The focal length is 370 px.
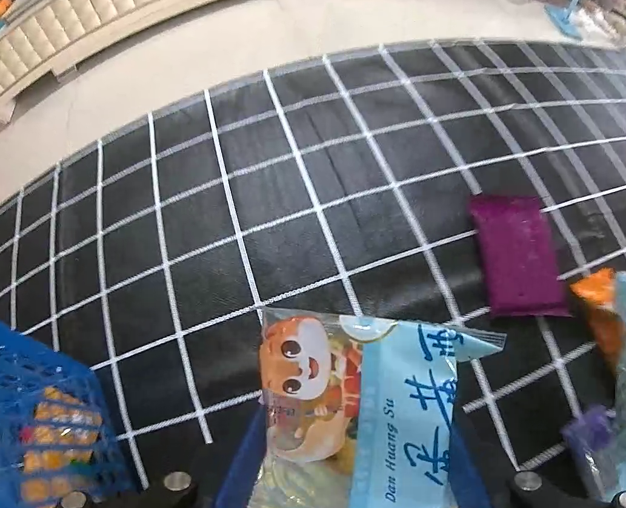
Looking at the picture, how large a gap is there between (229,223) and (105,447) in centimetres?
15.6

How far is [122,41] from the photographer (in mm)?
1144

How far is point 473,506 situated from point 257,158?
23.5 centimetres

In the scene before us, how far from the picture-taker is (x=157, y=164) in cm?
26.0

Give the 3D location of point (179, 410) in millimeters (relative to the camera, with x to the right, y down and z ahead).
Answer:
(-78, 85, 186)

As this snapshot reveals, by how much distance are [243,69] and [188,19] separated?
482 millimetres

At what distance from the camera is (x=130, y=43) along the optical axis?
1122 mm

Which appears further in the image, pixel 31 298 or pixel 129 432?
pixel 31 298

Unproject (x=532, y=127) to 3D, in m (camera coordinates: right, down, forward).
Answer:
(0.169, -0.108, 0.247)

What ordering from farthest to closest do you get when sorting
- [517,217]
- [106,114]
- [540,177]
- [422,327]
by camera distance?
[106,114], [540,177], [517,217], [422,327]

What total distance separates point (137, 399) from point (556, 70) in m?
0.444

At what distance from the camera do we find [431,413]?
0.091 m

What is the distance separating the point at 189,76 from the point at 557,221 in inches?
41.74

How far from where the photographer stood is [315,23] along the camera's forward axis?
3.379ft

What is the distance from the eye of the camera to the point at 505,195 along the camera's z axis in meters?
0.222

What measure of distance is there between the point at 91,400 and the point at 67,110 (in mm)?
1262

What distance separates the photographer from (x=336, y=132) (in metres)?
0.253

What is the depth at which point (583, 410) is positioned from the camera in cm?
16.1

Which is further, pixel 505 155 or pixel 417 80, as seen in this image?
pixel 417 80

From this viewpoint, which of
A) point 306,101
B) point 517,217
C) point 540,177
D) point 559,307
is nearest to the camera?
point 559,307

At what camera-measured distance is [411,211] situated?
0.729ft

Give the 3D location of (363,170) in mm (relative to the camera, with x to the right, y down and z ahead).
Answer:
(32, -55, 238)

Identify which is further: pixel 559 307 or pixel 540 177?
pixel 540 177
